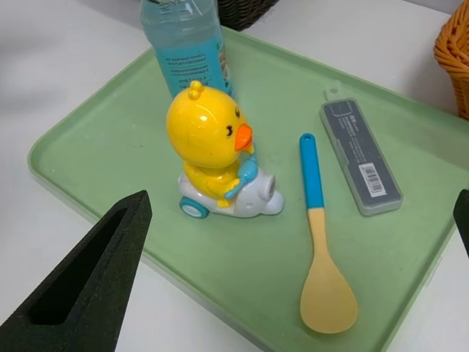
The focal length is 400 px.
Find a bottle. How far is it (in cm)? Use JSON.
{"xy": [180, 20], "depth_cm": 29.2}
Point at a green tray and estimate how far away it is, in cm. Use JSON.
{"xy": [104, 157], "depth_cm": 39.8}
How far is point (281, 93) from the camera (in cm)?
41.8
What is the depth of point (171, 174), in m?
0.38
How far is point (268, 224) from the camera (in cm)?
34.0
